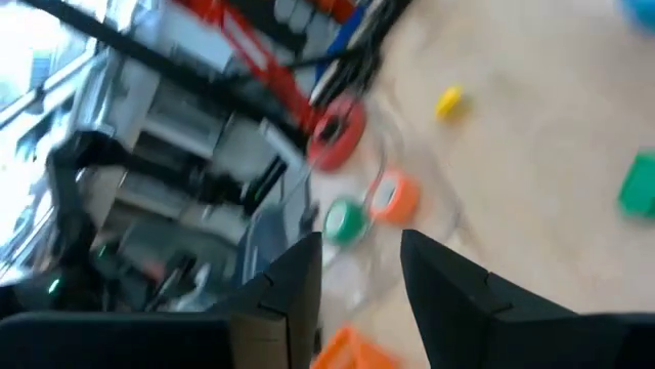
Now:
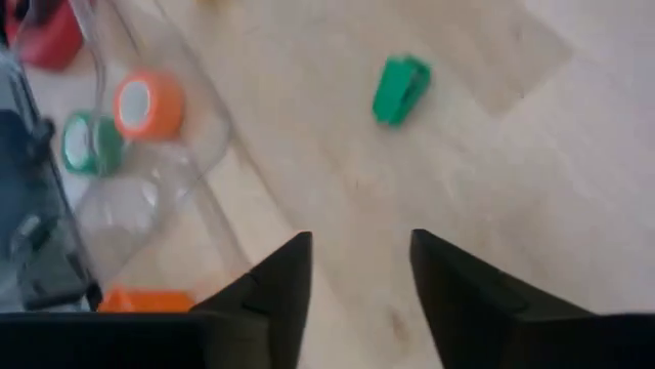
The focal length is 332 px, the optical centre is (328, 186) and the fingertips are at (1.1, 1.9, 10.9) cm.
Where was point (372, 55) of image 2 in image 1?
[617, 154]
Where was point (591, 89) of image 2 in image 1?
out of view
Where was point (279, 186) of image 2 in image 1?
[501, 268]
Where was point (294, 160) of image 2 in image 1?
[520, 246]
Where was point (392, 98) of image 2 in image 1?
[644, 193]
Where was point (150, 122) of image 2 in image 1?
[393, 207]
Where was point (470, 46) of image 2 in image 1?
out of view
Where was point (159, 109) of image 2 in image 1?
[400, 198]
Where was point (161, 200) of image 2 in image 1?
[386, 272]
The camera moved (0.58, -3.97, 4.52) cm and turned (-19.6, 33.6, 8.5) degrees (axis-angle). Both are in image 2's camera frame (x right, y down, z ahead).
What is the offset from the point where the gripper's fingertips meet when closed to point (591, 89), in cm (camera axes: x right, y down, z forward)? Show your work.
In image 1: out of view, so can't triangulate
Depth ≈ 15.9 cm
Right of the camera = (x - centre x) · depth / focal length = (591 - 328) · 15.9 / 332 = 12.6 cm
Down from the camera = (y - centre y) · depth / focal length = (89 - 186) · 15.9 / 332 = -4.6 cm
From the fingertips = (right, down, depth) - fingertips = (12.6, -4.6, 15.9) - (1.1, 1.9, 10.9) = (11.5, -6.5, 5.0) cm
If I closed now, would that point be between the fingertips? no
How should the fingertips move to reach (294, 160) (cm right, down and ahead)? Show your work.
In image 1: (520, 246)
Lens distortion: small
Corrected for the turn = (520, 246) rotated by (19.6, -33.6, -8.5) degrees = (305, 116)
Parallax in y = 116 - 160 = -44 px
Pixels from centre = 116 - 186 = -70 px
Depth = (focal length · move down - pixels from centre · move ahead) / parallax = (332 · (-3.97) - (-70) · 4.52) / (-44) = (-1318.04 - (-316.4)) / (-44) = -1001.64 / (-44) = 22.8 cm
Right of the camera = (x - centre x) · depth / focal length = (294 - 328) · 22.8 / 332 = -2.3 cm
Down from the camera = (y - centre y) · depth / focal length = (160 - 186) · 22.8 / 332 = -1.8 cm
From the fingertips = (right, down, depth) - fingertips = (-2.3, -1.8, 22.8) - (1.1, 1.9, 10.9) = (-3.4, -3.7, 11.9) cm
If I closed now, would that point be between the fingertips? no
